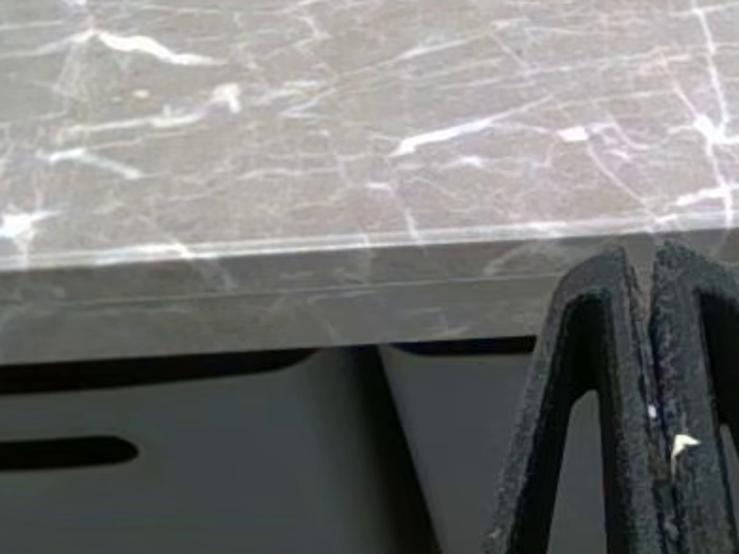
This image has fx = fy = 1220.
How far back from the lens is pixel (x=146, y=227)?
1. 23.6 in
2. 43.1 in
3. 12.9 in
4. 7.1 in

3.

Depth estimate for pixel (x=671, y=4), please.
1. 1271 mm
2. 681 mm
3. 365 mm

3.

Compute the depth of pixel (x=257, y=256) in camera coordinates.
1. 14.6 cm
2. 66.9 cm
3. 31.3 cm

3.

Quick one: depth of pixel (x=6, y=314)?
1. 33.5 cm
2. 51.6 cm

1.

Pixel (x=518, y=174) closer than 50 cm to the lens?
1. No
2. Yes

2.

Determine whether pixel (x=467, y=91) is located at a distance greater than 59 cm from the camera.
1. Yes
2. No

2.

